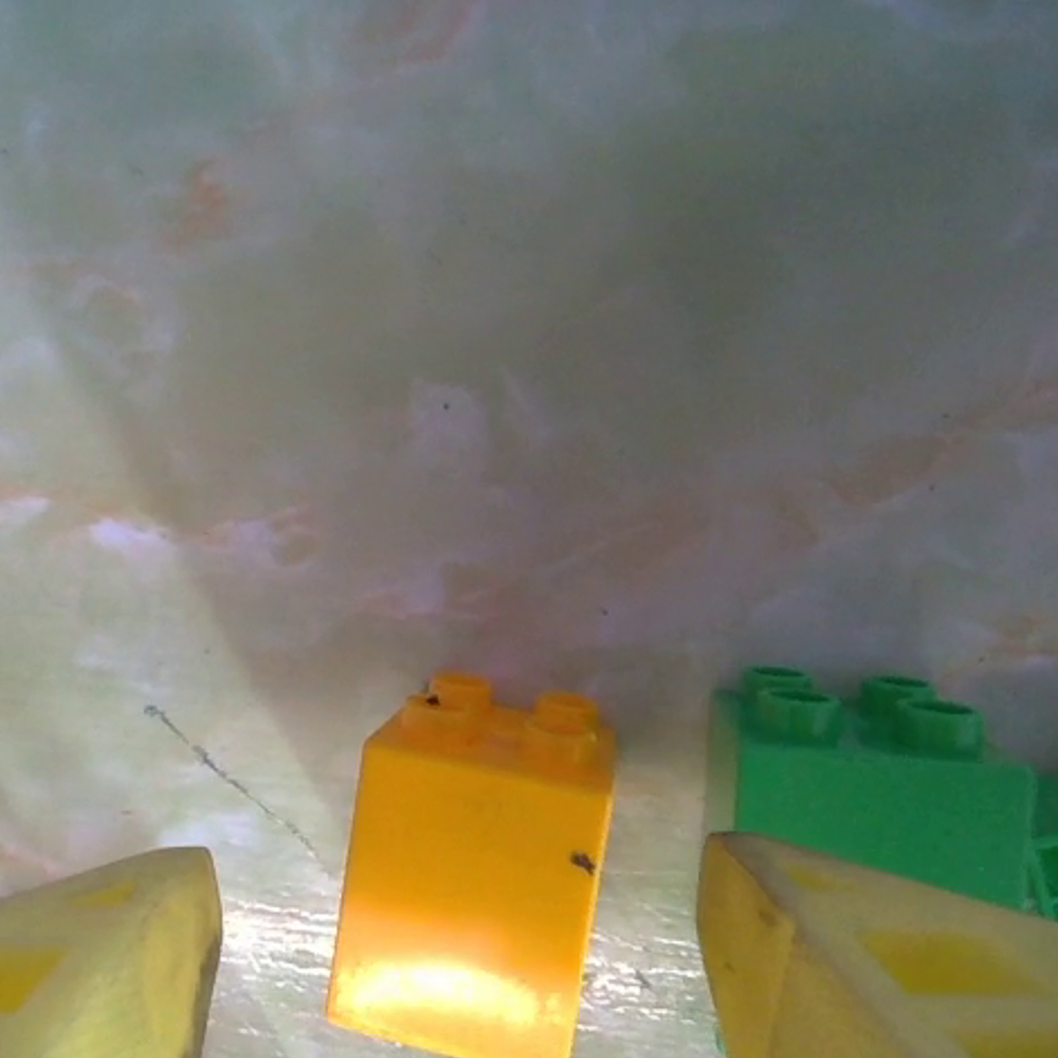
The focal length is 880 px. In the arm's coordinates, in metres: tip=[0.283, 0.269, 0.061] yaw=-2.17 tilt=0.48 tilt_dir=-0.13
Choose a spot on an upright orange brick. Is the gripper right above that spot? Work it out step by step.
Upright orange brick: at (470, 888)
Where the gripper would land: (486, 834)
Error right in the image ~ -0.001 m
Error up in the image ~ -0.007 m
Image right, in the arm's axes = (cos(yaw), sin(yaw)) = (cos(-2.17), sin(-2.17)) = (-0.564, -0.826)
Image up, in the arm's axes = (-sin(yaw), cos(yaw)) = (0.826, -0.564)
Move = error right * image right + error up * image up = -0.001 * (-0.564, -0.826) + (-0.007) * (0.826, -0.564) = (-0.005, 0.005) m
Target = tip + move = (0.283, 0.269) + (-0.005, 0.005) = (0.278, 0.274) m
Distance to move = sqrt((-0.005)**2 + 0.005**2) = 0.007 m
Lined up (within 0.02 m)? 0.007 < 0.02, so yes
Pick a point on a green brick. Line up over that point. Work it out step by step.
Green brick: at (863, 787)
Where the gripper would land: (486, 834)
Error right in the image ~ 0.044 m
Error up in the image ~ 0.007 m
Image right, in the arm's axes = (cos(yaw), sin(yaw)) = (cos(-2.17), sin(-2.17)) = (-0.564, -0.826)
Image up, in the arm's axes = (-sin(yaw), cos(yaw)) = (0.826, -0.564)
Move = error right * image right + error up * image up = 0.044 * (-0.564, -0.826) + 0.007 * (0.826, -0.564) = (-0.019, -0.040) m
Target = tip + move = (0.283, 0.269) + (-0.019, -0.040) = (0.264, 0.229) m
Distance to move = sqrt((-0.019)**2 + (-0.040)**2) = 0.044 m
Already lined up (within 0.02 m)? 0.044 >= 0.02, so no
